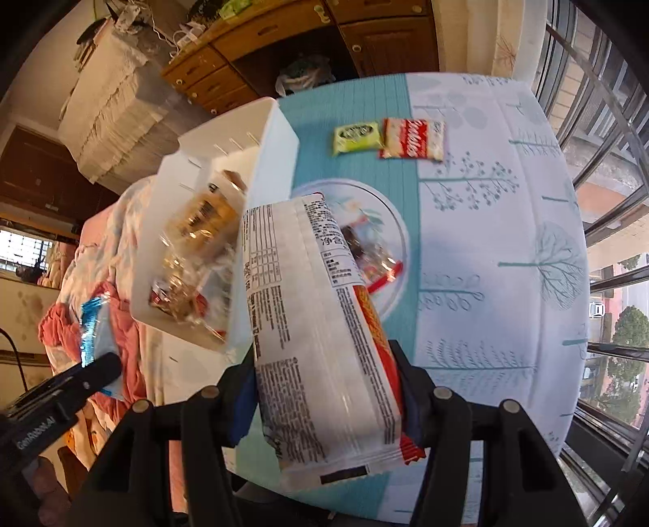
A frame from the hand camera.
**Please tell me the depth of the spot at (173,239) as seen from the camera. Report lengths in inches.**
10.8 in.

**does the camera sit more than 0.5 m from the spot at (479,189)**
No.

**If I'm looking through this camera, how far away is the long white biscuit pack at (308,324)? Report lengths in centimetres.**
10.1 cm, roughly.

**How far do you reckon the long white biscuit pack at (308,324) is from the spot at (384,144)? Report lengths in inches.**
I'd say 10.1 in.

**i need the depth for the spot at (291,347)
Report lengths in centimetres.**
About 9.7 cm from the camera.

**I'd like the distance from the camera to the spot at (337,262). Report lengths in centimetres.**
About 12.3 cm from the camera.

